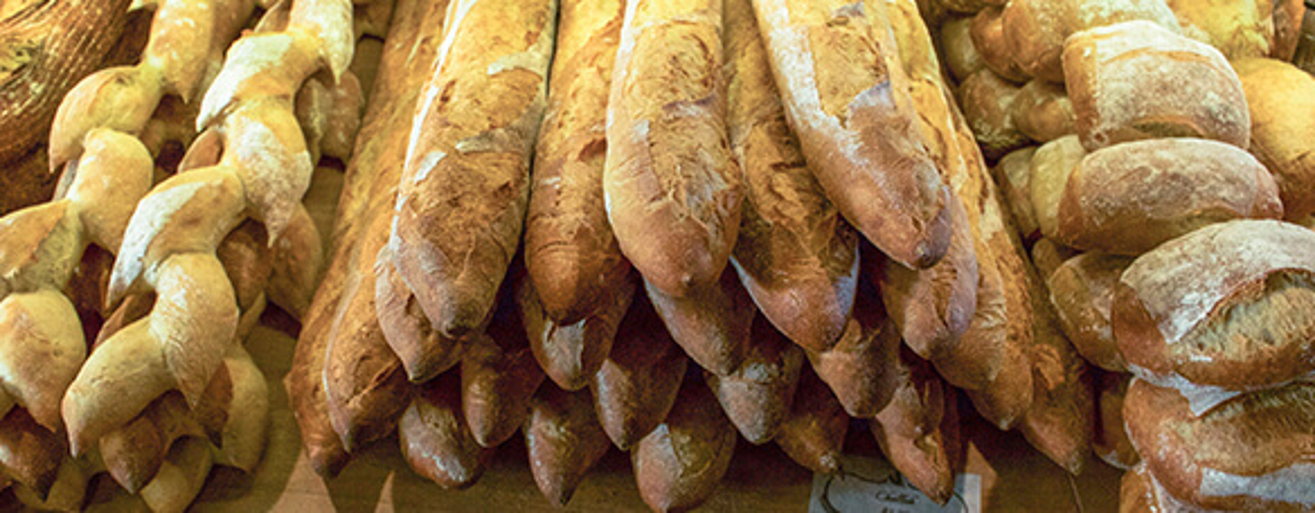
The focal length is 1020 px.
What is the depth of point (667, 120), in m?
0.555
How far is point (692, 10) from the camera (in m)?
0.636
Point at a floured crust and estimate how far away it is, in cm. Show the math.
Pixel: (1160, 194)
Endpoints: (1059, 210), (1271, 176)
Size in pixels = sqrt((1271 - 1059)^2 + (210 - 176)^2) = 215 px
Physical size: about 12.6 cm
Depth = focal length * physical size / size in pixels = 1020 * 12.6 / 215 = 59.8 cm
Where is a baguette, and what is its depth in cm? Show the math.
Pixel: (363, 356)
Endpoints: (359, 448), (374, 212)
Size in pixels = sqrt((374 - 359)^2 + (448 - 212)^2) = 236 px
Physical size: about 13.9 cm
Depth = focal length * physical size / size in pixels = 1020 * 13.9 / 236 = 60.1 cm
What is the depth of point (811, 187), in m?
0.577
